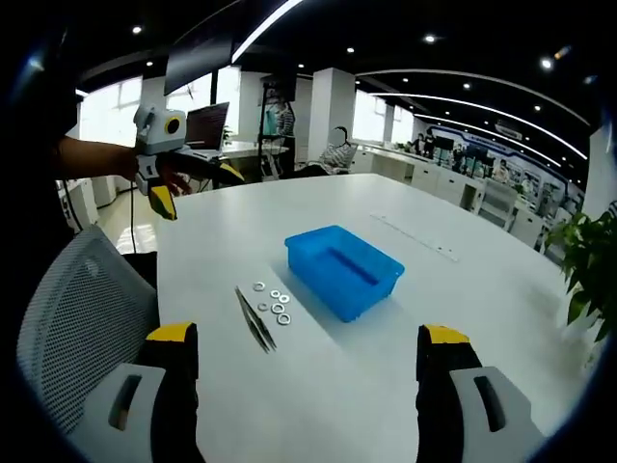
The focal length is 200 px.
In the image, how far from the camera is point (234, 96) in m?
3.350

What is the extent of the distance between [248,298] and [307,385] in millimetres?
154

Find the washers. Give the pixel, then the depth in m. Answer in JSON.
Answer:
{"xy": [277, 302], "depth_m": 0.282}

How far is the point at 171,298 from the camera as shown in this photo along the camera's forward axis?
0.254 m

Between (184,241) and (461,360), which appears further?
(184,241)

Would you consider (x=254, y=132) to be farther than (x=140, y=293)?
Yes

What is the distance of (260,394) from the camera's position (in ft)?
0.523

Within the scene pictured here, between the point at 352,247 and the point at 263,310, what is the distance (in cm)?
19.5

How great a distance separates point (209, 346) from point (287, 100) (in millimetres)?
2010

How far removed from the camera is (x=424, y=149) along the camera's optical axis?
14.304 ft

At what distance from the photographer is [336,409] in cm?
14.9

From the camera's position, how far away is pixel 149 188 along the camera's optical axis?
0.182 metres

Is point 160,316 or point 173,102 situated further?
point 173,102

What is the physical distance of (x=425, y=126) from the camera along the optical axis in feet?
16.622

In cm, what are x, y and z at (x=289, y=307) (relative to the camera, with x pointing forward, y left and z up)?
(27.6, 2.9, -10.2)

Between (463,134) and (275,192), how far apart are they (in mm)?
6495

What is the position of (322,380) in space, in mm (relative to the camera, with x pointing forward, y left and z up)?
(181, -14, -158)

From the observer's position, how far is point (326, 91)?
11.468 ft
